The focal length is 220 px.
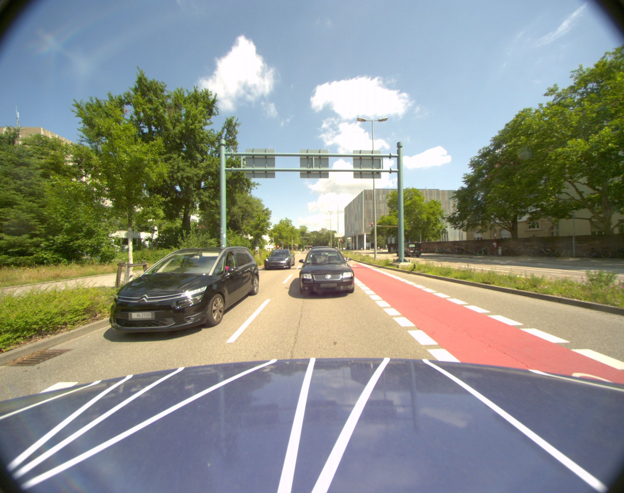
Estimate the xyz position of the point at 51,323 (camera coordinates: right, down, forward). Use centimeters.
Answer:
(-481, 137, 403)

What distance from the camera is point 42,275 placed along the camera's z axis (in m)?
9.64

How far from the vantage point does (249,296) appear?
6791 mm

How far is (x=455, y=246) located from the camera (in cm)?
3691

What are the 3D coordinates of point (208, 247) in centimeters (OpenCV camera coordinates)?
(-1098, -12, 2304)

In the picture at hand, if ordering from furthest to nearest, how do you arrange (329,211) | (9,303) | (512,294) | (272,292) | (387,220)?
(329,211), (387,220), (272,292), (512,294), (9,303)

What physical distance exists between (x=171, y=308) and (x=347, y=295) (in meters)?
4.70

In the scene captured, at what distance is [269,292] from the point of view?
8266 millimetres

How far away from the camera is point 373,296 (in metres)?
7.08

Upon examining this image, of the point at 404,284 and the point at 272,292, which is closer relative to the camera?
the point at 272,292

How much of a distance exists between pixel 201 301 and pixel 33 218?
1528cm

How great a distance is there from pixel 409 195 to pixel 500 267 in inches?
1570

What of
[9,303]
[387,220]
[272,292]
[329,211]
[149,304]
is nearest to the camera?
[149,304]

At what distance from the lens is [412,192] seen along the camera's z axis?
5211 cm

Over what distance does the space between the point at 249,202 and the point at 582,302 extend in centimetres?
3719

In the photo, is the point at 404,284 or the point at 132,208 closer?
the point at 132,208

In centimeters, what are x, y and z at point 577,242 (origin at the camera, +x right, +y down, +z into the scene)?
(2660, -63, 2207)

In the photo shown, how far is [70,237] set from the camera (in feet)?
41.0

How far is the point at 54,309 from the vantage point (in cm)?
443

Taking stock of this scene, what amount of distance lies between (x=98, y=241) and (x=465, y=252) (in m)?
42.6

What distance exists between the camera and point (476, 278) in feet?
27.8

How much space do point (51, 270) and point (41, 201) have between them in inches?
207
